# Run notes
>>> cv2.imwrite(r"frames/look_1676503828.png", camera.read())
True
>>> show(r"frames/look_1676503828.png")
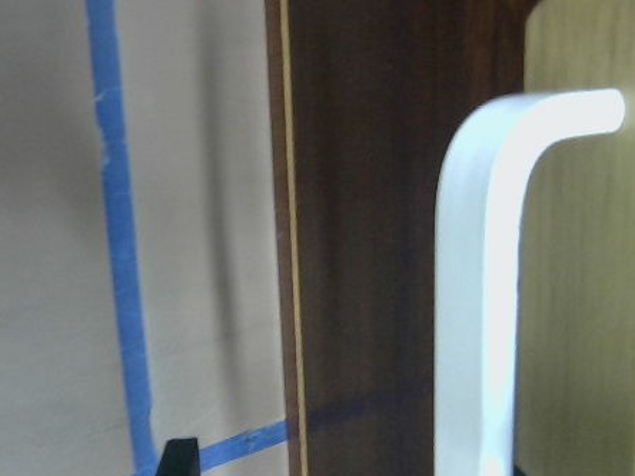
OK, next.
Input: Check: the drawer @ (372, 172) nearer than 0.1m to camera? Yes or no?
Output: no
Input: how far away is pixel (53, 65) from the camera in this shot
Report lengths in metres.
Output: about 0.212m
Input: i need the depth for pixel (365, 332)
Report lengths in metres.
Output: about 0.233m
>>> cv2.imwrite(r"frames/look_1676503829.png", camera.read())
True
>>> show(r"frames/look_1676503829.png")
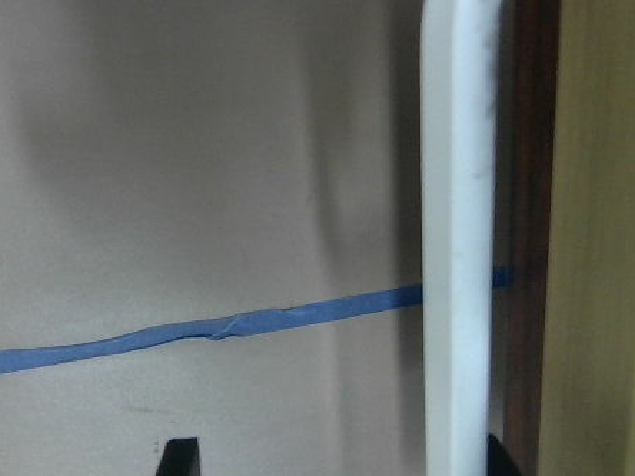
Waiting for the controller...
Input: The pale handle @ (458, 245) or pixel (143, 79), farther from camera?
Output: pixel (143, 79)
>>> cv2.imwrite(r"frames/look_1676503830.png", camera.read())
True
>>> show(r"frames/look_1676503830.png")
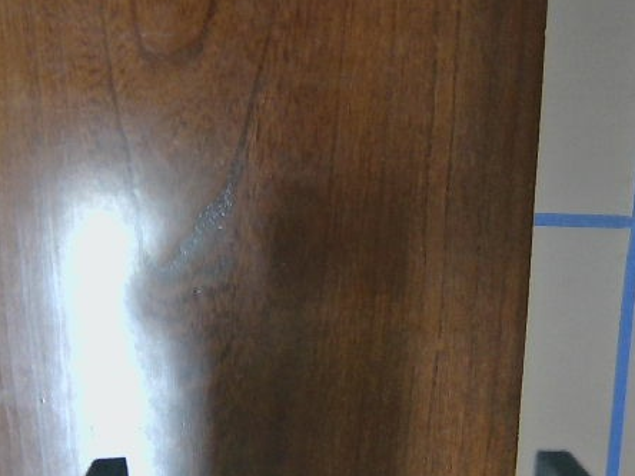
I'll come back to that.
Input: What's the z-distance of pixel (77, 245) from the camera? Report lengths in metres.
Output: about 0.275m
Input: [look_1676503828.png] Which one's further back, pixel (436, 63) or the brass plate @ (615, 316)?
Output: pixel (436, 63)
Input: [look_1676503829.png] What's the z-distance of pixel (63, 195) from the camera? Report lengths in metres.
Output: about 0.243m
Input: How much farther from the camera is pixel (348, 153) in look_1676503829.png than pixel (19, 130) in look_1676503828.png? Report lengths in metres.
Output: 0.060m
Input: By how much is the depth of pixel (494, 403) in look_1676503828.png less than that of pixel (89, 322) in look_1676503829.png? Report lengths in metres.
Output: 0.142m
